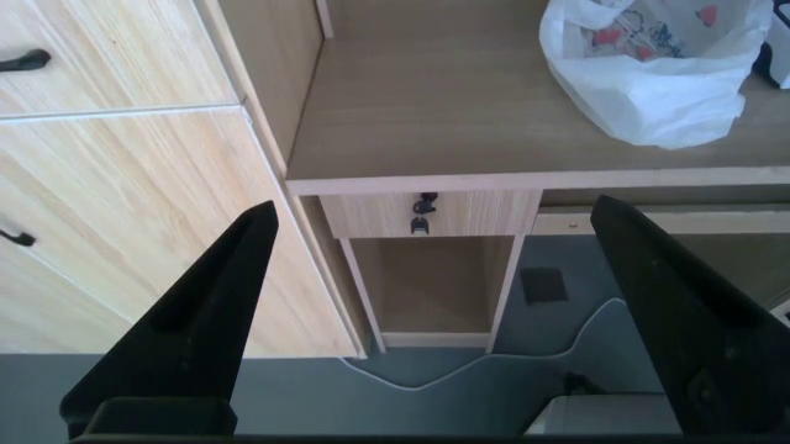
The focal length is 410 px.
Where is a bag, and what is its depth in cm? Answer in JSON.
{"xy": [648, 74], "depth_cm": 42.7}
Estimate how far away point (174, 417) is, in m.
0.069
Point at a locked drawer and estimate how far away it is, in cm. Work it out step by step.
Pixel: (464, 213)
Edge pixels: (328, 216), (536, 212)
Size in pixels = sqrt((536 - 328)**2 + (216 - 212)**2) = 208 px
Actual size ~ 28.2 cm
Depth = focal length * actual size / size in pixels = 410 * 28.2 / 208 = 55.6 cm
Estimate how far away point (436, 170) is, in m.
0.479
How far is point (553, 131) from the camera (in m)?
0.505
